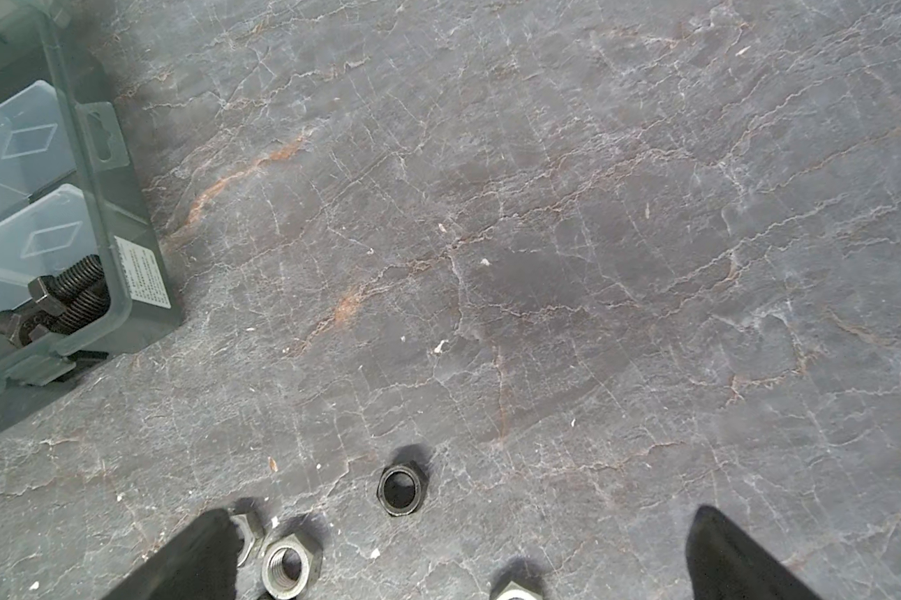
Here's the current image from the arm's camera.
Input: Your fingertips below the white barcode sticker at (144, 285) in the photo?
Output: yes
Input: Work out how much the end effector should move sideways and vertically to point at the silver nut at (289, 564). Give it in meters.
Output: left: 0.079 meters; down: 0.127 meters
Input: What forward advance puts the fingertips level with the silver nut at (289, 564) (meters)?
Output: 0.080 meters
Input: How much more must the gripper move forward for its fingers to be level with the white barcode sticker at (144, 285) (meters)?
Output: 0.151 meters
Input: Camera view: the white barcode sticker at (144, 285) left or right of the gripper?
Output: left
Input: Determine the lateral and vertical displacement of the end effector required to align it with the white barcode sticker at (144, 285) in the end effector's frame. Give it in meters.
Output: left: 0.158 meters; down: 0.025 meters
